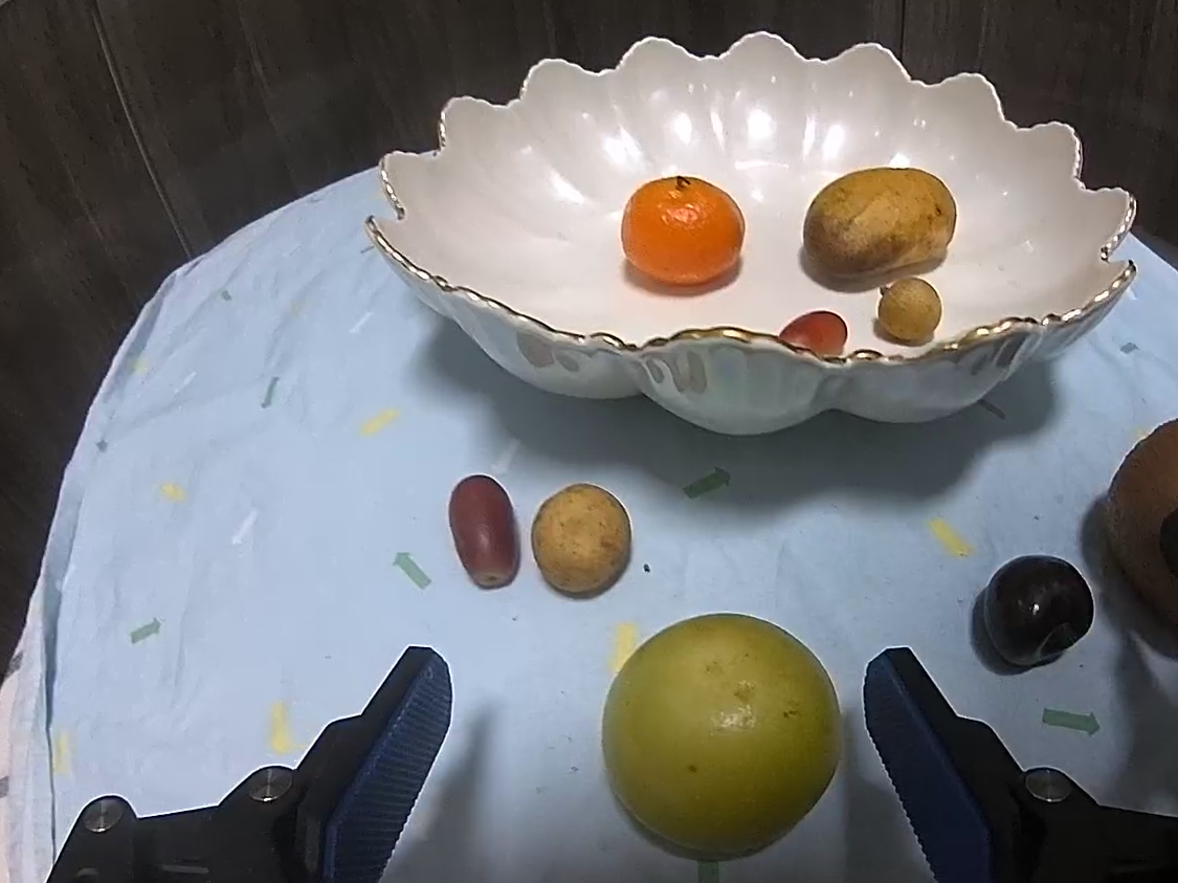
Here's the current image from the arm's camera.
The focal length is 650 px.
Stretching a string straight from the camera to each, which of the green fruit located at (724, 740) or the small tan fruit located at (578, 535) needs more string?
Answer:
the small tan fruit
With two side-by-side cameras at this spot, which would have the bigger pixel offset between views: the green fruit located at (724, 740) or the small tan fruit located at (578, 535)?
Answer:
the green fruit
